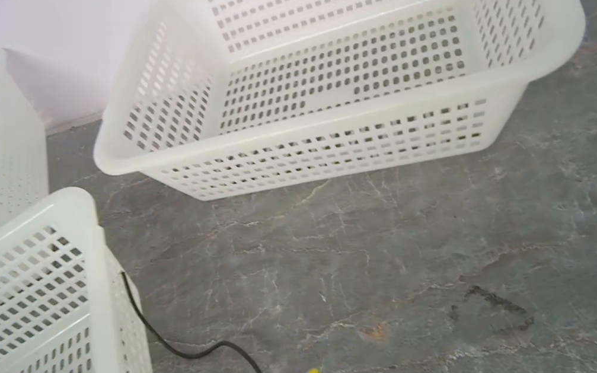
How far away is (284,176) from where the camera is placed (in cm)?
34.9

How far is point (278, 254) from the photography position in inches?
13.44

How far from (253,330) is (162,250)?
138 millimetres

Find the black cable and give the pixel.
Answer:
(194,357)

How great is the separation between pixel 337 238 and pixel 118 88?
0.237m

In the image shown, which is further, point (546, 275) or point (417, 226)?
point (417, 226)

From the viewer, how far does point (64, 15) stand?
1.657ft

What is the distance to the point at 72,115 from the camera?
0.619 m

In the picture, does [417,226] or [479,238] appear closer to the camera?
[479,238]

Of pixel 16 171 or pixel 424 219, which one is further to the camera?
pixel 16 171

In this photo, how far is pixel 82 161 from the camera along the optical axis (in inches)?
20.77

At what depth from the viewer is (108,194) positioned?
0.469 m

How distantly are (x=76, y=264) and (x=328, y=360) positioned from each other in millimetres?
234

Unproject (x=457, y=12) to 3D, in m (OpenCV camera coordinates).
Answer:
(0.156, -0.157, 0.417)

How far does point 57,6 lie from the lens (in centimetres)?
49.7

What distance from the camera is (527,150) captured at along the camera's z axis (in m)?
0.316

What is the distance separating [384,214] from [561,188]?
4.87 inches

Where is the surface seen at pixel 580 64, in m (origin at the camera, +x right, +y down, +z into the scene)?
(0.228, -0.090, 0.343)
